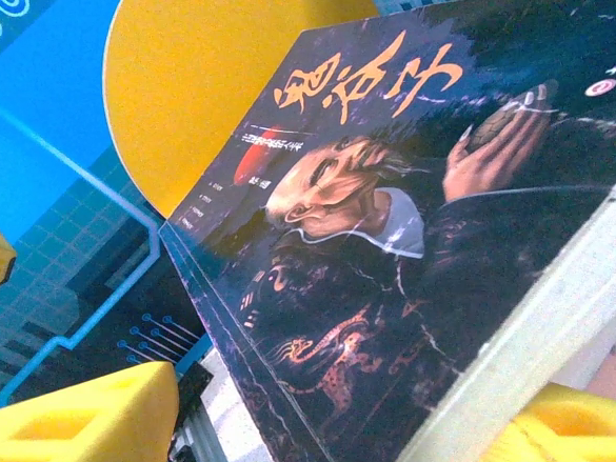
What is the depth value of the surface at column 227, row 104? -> approx. 10 in
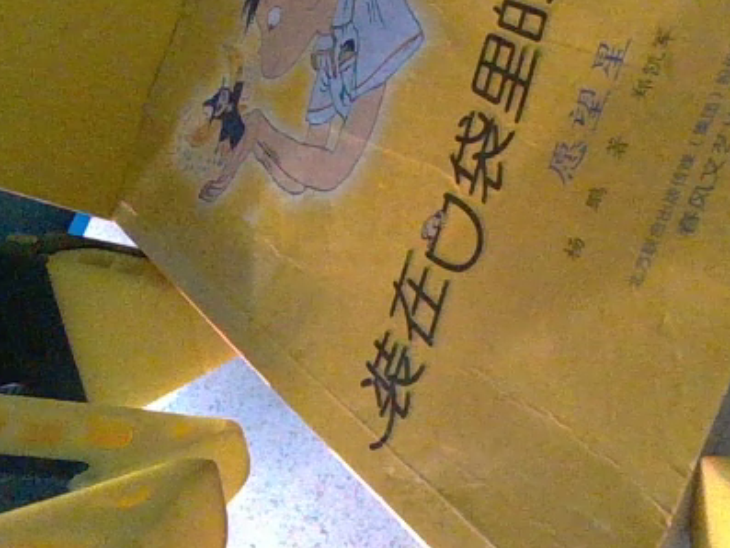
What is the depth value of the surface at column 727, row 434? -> approx. 4 in
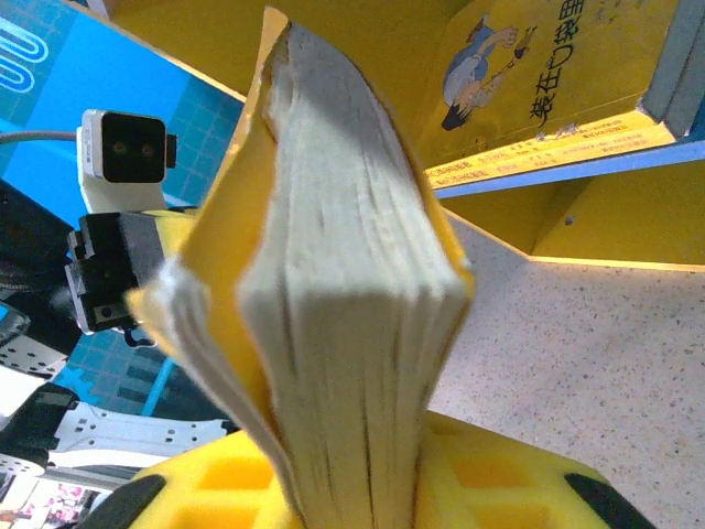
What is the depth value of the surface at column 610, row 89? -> approx. 7 in
